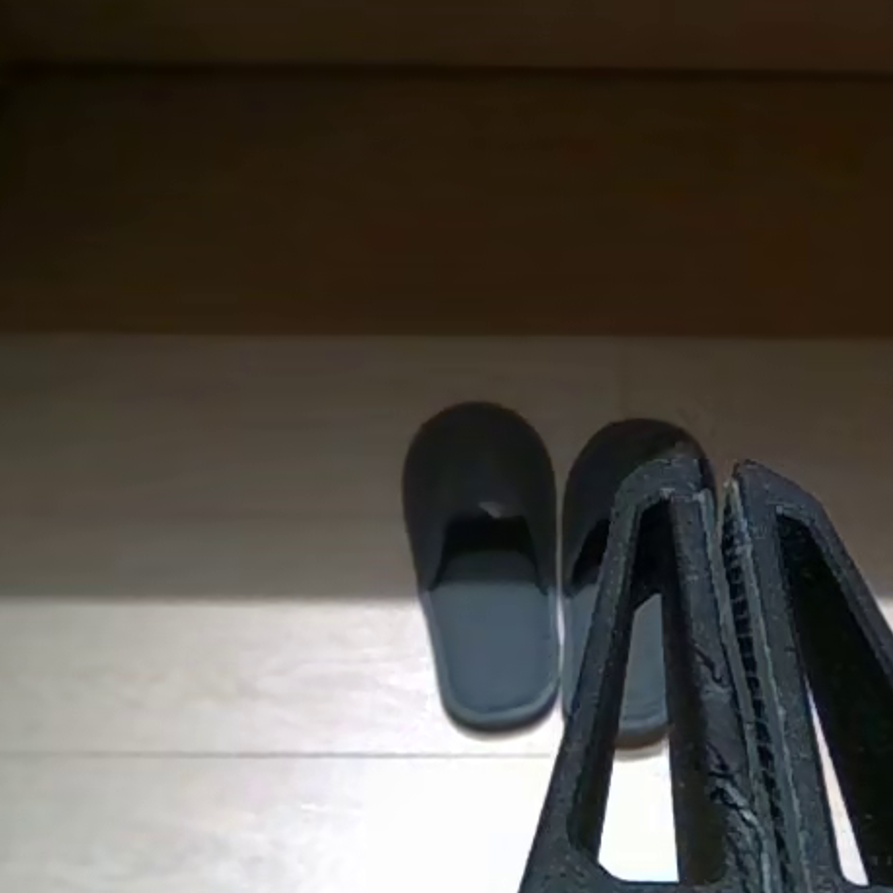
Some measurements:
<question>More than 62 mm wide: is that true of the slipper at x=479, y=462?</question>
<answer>Yep</answer>
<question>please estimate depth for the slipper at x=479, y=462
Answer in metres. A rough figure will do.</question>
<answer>Close to 0.91 m.</answer>
